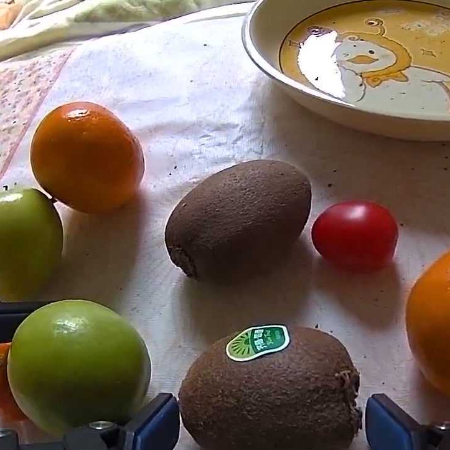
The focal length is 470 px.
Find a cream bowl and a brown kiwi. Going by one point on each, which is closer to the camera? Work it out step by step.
Cream bowl: pixel (281, 10), depth ≈ 27.6 cm
Brown kiwi: pixel (246, 215), depth ≈ 17.8 cm
Compare the depths: 17.8 < 27.6
Answer: brown kiwi
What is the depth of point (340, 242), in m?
0.185
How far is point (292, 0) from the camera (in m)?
0.280
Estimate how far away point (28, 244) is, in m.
0.190
